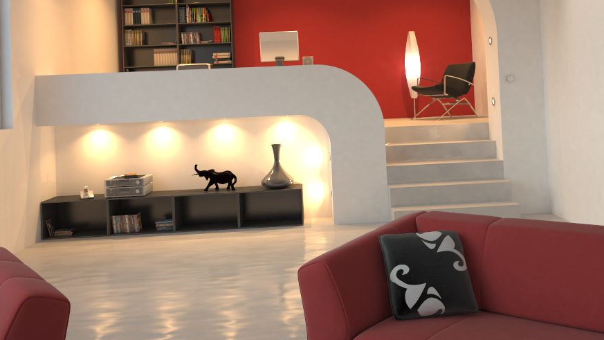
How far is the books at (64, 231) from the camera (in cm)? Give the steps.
Edges: (54, 231), (76, 230)
True size ≈ 24.2 cm
Size in pixels = sqrt((76 - 54)^2 + (231 - 230)^2) = 22 px
Focal length ≈ 610 px
Depth = focal length * true size / size in pixels = 610 * 24.2 / 22 = 671.0 cm
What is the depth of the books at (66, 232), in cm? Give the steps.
Edges: (54, 232), (76, 231)
True size ≈ 24.3 cm
Size in pixels = sqrt((76 - 54)^2 + (232 - 231)^2) = 22 px
Depth = focal length * true size / size in pixels = 610 * 24.3 / 22 = 673.8 cm
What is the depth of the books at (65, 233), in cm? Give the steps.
Edges: (54, 232), (76, 231)
True size ≈ 24.3 cm
Size in pixels = sqrt((76 - 54)^2 + (232 - 231)^2) = 22 px
Depth = focal length * true size / size in pixels = 610 * 24.3 / 22 = 673.8 cm
